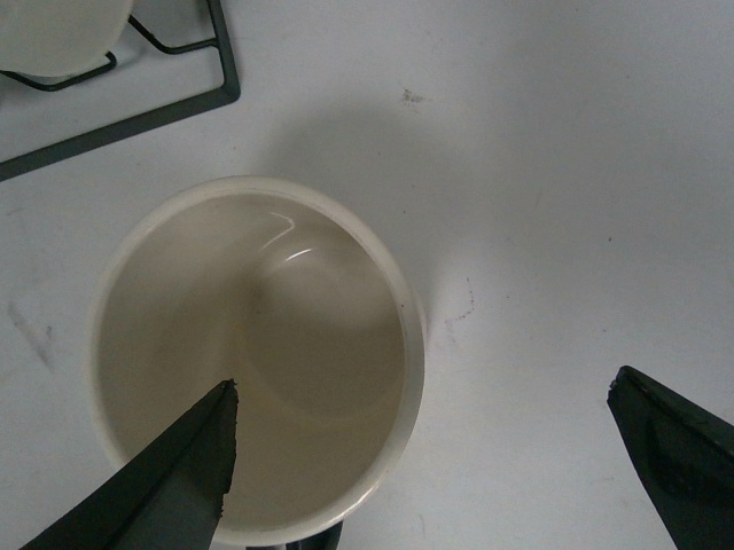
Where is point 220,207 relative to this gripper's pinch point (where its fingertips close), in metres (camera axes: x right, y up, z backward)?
(-0.051, 0.044, -0.033)

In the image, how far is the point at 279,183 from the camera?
0.387 feet

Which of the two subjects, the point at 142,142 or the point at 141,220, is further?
the point at 142,142

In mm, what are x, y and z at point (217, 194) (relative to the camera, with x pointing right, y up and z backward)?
(-40, 23, -122)

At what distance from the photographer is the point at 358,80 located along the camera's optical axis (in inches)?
8.03

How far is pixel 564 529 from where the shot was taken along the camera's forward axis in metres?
0.182

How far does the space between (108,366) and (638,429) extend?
0.131m

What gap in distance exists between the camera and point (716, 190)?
7.00 inches

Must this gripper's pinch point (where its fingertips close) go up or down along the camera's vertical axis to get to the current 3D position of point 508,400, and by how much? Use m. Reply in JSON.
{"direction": "down", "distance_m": 0.027}

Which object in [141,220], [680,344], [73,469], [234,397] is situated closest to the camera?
[234,397]

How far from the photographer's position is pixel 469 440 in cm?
19.0

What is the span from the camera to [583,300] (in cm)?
18.4

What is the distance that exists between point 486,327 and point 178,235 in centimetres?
12.4

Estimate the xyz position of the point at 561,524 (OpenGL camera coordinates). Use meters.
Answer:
(0.078, -0.098, -0.182)

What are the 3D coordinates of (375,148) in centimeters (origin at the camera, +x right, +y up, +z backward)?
(0.3, 5.8, -20.1)

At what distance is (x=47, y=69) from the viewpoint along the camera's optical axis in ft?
0.493

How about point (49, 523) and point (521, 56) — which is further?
point (49, 523)

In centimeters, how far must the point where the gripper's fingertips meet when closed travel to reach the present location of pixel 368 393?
10.1

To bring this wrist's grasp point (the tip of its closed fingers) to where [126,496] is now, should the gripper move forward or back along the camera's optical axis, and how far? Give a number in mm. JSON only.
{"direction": "back", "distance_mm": 34}

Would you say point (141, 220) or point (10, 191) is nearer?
point (141, 220)

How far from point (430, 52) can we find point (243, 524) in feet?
0.631

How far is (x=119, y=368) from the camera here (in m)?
0.129

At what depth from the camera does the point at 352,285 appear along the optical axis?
201mm

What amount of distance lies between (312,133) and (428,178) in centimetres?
5.7

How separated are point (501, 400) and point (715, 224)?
10.9 centimetres

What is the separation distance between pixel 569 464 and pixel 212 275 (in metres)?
0.160

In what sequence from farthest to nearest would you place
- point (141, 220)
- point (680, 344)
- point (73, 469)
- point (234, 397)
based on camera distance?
point (73, 469) → point (680, 344) → point (141, 220) → point (234, 397)
